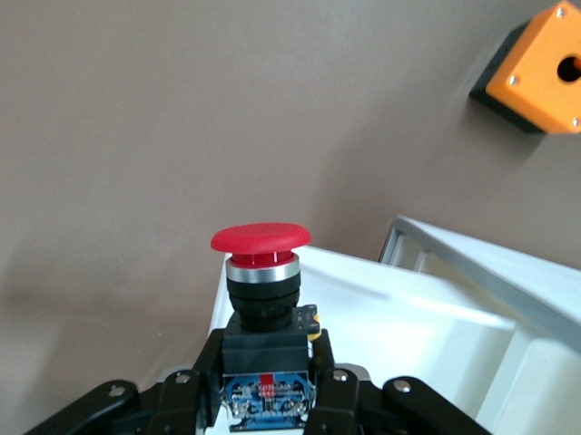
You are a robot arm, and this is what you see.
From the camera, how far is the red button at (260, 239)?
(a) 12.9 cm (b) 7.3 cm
(a) 12.9 cm
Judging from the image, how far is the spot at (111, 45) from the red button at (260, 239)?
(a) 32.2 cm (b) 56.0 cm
(a) 32.2 cm
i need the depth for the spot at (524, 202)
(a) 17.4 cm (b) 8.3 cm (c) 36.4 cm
(c) 36.4 cm
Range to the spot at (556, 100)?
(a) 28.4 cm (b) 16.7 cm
(a) 28.4 cm
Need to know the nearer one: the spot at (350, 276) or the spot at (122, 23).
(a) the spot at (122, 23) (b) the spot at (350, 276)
(b) the spot at (350, 276)
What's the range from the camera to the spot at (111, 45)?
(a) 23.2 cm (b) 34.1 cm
(b) 34.1 cm
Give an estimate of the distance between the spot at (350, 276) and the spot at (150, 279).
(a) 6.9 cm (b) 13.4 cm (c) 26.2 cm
(c) 26.2 cm
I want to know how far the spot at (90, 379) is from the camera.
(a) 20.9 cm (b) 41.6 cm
(b) 41.6 cm
